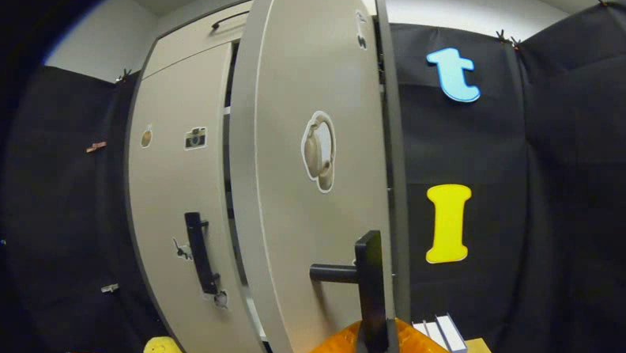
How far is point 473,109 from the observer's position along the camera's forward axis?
0.705 meters

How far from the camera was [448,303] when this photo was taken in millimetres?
673

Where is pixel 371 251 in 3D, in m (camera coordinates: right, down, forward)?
(0.026, 0.038, 0.106)

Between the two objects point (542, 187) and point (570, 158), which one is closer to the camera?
point (570, 158)

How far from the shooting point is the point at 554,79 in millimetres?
500

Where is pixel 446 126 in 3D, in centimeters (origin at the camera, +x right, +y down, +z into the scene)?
(41.7, -19.7, 71.6)

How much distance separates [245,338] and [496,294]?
0.853 metres

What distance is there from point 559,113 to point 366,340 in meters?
0.907

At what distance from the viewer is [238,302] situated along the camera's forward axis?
1.221 ft

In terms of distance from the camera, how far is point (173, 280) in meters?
0.370

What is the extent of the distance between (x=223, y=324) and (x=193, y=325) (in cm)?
7.3

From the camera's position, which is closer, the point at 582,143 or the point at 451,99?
the point at 582,143

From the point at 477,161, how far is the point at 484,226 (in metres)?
0.250

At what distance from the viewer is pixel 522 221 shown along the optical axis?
0.639 meters

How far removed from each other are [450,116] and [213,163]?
0.714 metres

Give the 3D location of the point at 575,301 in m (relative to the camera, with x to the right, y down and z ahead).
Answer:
(0.748, 0.399, 0.336)

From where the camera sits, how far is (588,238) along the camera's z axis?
35.6cm

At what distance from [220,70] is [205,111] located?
0.272 feet

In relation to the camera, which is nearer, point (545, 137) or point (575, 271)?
point (575, 271)

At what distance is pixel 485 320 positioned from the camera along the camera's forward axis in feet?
2.078

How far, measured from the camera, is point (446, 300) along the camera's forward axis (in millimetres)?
676
